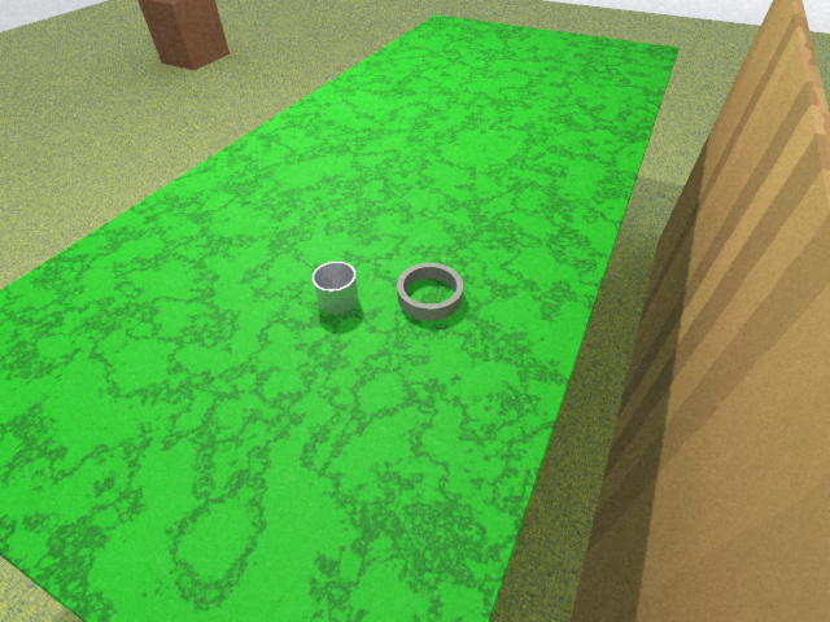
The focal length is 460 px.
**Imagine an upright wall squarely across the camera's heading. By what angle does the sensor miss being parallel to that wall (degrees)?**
47

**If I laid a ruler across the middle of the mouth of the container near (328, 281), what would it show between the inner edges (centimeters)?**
6

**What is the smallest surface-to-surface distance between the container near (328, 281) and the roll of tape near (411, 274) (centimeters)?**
6

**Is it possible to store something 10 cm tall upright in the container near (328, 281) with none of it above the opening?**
no

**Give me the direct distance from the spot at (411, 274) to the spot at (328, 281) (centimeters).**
12

